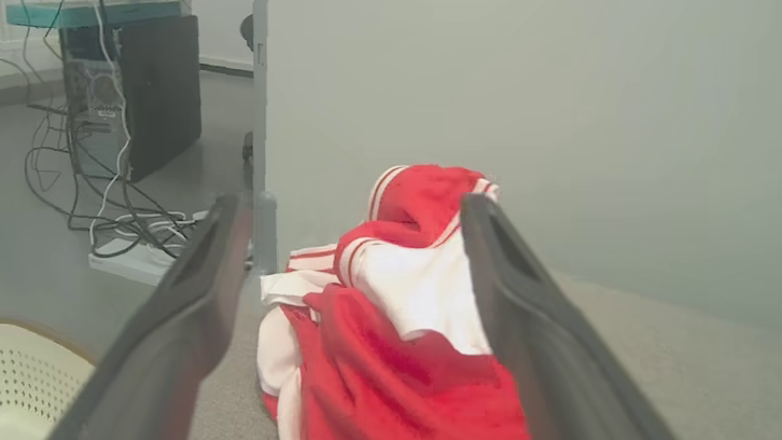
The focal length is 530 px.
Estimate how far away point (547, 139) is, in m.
0.71
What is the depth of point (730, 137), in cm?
62.0
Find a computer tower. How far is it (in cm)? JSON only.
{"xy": [151, 44], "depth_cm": 149.5}
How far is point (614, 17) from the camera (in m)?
0.64
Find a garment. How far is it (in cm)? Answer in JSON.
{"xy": [390, 393], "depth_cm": 23.8}
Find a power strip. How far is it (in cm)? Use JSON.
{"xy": [141, 265], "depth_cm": 105.4}
